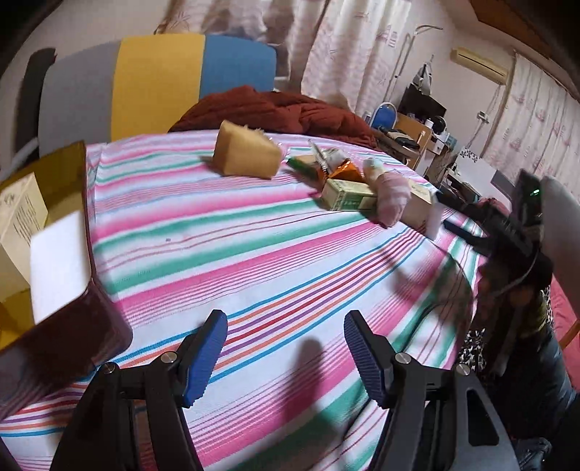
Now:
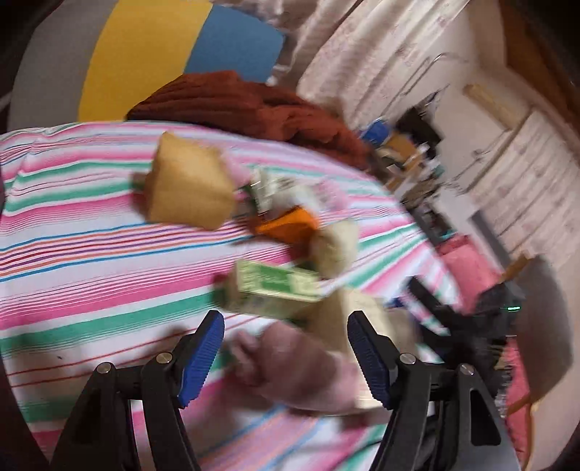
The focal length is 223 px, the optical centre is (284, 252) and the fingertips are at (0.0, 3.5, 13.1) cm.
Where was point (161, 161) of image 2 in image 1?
[229, 134]
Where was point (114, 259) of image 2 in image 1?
[206, 193]
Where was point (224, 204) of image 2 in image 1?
[277, 158]
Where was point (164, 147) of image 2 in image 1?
[227, 127]
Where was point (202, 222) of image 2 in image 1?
[263, 172]
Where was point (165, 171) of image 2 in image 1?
[234, 138]
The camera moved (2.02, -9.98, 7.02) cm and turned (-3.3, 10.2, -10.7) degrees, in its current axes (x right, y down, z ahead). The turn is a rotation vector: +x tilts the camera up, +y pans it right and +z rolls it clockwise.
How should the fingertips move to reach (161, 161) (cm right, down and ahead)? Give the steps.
Match in image 1: (229, 134)
Lens distortion: too large to triangulate
Estimated depth ~ 14.4 cm
Right of the camera ~ -9.6 cm
Down from the camera ~ -7.1 cm
Offset = (right, down, depth) - fingertips = (-9.6, -7.1, 14.4) - (0.0, 3.5, 13.1) = (-9.6, -10.6, 1.3) cm
Between the fingers? no
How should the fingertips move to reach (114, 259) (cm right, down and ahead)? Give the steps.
Match in image 1: (206, 193)
Lens distortion: too large to triangulate
Estimated depth ~ 13.3 cm
Right of the camera ~ -12.9 cm
Down from the camera ~ 0.6 cm
Offset = (right, down, depth) - fingertips = (-12.9, 0.6, 13.3) - (0.0, 3.5, 13.1) = (-12.9, -2.9, 0.2) cm
Between the fingers? no
